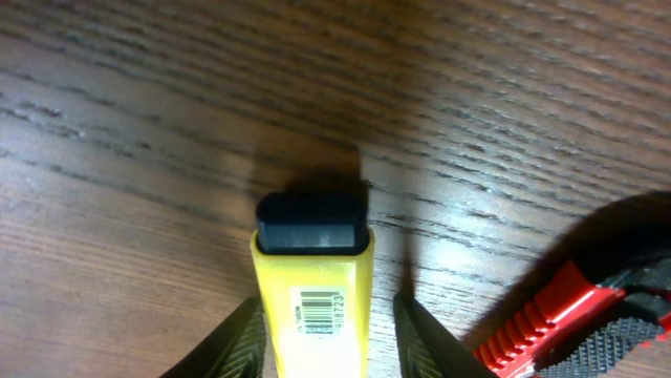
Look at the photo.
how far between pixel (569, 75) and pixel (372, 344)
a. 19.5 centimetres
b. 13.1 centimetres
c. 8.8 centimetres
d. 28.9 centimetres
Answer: c
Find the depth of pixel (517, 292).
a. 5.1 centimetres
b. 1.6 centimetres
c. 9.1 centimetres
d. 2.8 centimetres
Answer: c
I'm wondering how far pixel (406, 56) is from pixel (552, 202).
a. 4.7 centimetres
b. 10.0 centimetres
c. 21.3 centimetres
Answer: a
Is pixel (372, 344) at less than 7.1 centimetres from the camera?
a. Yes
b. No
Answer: b
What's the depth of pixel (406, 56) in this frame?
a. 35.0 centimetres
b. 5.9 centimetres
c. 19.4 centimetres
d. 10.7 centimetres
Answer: b
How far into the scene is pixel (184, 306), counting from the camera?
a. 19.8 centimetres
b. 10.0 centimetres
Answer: b
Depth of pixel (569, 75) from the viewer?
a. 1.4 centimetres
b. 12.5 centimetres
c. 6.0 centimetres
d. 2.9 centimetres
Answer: c
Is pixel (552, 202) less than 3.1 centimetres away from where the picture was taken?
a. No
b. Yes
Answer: a
